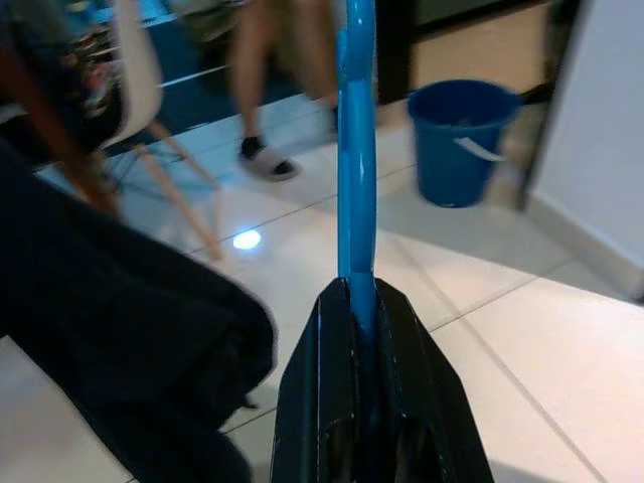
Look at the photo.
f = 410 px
Query: the surface at <358, 270> vs the surface at <101, 99>, which is further away
Result: Of the two, the surface at <358, 270> and the surface at <101, 99>, the farther is the surface at <101, 99>.
Query: Estimate the extra distance from the camera to the surface at <418, 191> compared with the surface at <389, 377>.
Result: Along the optical axis, the surface at <418, 191> is offset behind the surface at <389, 377> by 116.6 cm.
Query: between the surface at <442, 166> and the surface at <421, 330> which is further from camera
Result: Measured from the camera, the farther of the surface at <442, 166> and the surface at <421, 330> is the surface at <442, 166>.
Query: Range to the surface at <375, 389>?
Result: From the lens, the surface at <375, 389> is about 7.7 cm away.
Query: How much is the distance from the surface at <389, 377> to the surface at <442, 166>?
Result: Measured point to point, the surface at <389, 377> and the surface at <442, 166> are 108.6 cm apart.
Query: Checking: how far is the surface at <421, 330> from the surface at <418, 191>?
Result: In the real scene, the surface at <421, 330> and the surface at <418, 191> are separated by 119.7 cm, point to point.
